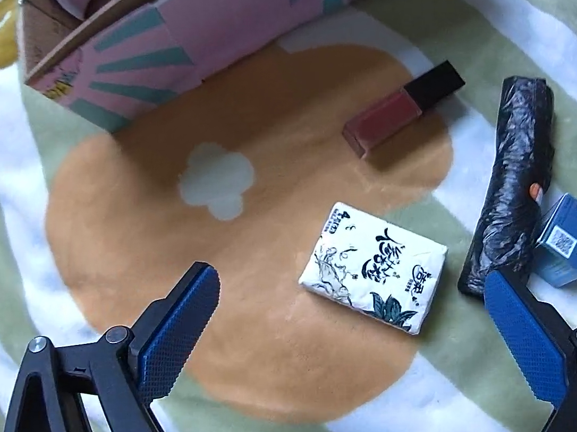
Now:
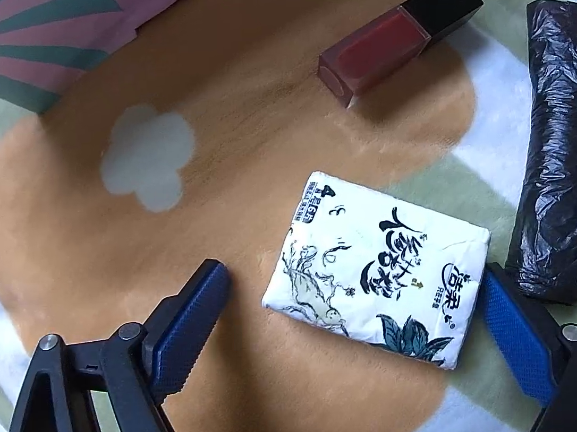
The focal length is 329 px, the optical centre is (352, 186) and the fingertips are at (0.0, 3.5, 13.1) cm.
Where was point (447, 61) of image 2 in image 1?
[435, 126]
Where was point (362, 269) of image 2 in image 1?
[363, 264]
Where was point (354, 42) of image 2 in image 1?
[367, 115]
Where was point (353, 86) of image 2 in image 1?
[365, 145]
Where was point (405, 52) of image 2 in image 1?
[403, 123]
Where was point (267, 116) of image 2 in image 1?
[305, 161]
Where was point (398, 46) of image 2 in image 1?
[398, 119]
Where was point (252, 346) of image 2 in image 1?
[286, 313]
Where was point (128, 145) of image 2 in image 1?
[202, 171]
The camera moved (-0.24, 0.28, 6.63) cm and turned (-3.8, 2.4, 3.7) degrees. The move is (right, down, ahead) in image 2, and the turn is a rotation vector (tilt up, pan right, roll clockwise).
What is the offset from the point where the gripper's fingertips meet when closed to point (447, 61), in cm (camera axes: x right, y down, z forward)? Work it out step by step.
Match in image 1: (435, 126)
Lens distortion: too large to triangulate
Estimated depth ≈ 13.8 cm
Right of the camera ≈ 4.4 cm
Down from the camera ≈ -5.7 cm
From the fingertips = (right, down, depth) - fingertips = (4.4, -5.7, 13.8) - (0.0, 3.5, 13.1) = (4.4, -9.2, 0.7) cm
Is that point where the fingertips would close? no
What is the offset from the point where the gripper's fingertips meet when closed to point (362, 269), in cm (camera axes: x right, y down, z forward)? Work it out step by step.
Match in image 1: (363, 264)
Lens distortion: small
With the camera's turn undone = (363, 264) rotated by (3.8, -2.4, -3.7) degrees = (353, 241)
Shift in y = 241 - 269 = -28 px
Pixels from centre = 241 - 186 = 55 px
Depth = (focal length · move down - pixels from centre · move ahead) / shift = (329 · 0.28 - 55 · 6.63) / (-28) = (92.12 - 364.65) / (-28) = -272.53 / (-28) = 9.7 cm
Right of the camera = (x - centre x) · depth / focal length = (362 - 352) · 9.7 / 329 = 0.3 cm
Down from the camera = (y - centre y) · depth / focal length = (269 - 186) · 9.7 / 329 = 2.4 cm
From the fingertips = (right, down, depth) - fingertips = (0.3, 2.4, 9.7) - (0.0, 3.5, 13.1) = (0.3, -1.1, -3.4) cm
Is that point where the fingertips would close? maybe
